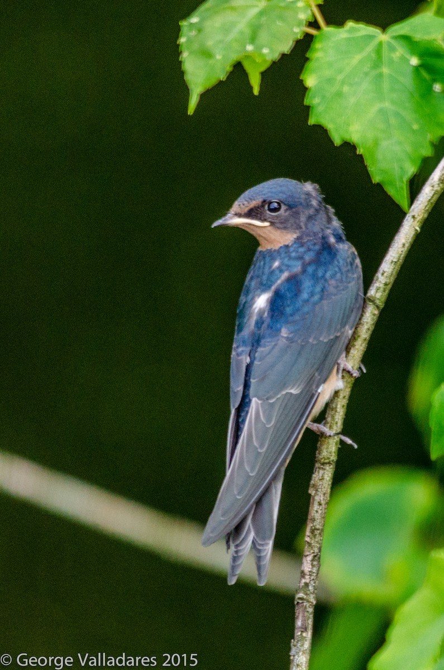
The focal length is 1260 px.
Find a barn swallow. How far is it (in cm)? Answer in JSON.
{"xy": [282, 353], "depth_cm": 40.1}
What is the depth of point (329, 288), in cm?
40.5
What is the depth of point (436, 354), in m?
0.39
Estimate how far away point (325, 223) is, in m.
0.42
